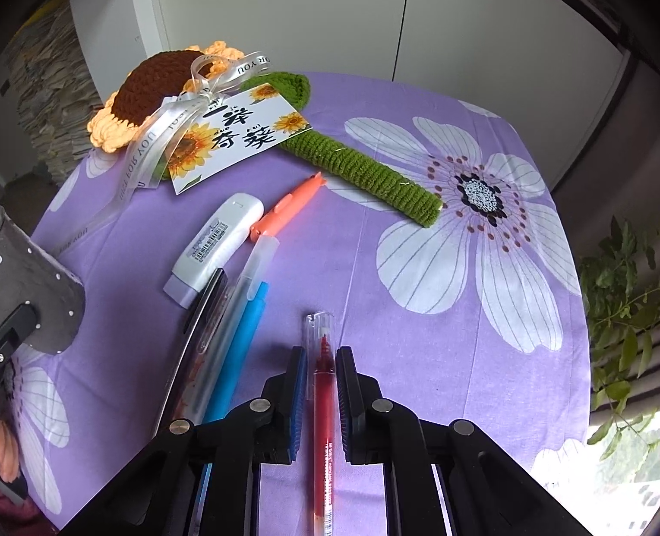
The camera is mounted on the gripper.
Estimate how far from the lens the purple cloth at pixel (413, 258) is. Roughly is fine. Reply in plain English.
The distance from the camera to the purple cloth at pixel (413, 258) is 16 cm.
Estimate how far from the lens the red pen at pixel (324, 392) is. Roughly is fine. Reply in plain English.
The distance from the camera to the red pen at pixel (324, 392) is 12 cm.
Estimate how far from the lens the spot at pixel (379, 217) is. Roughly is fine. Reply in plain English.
The distance from the camera to the spot at pixel (379, 217) is 18 cm.
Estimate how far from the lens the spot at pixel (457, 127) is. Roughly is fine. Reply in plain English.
The distance from the camera to the spot at pixel (457, 127) is 25 cm.
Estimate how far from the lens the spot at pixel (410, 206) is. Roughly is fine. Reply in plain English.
The distance from the camera to the spot at pixel (410, 206) is 16 cm.
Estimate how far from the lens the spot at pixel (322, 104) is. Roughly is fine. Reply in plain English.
The distance from the camera to the spot at pixel (322, 104) is 25 cm.
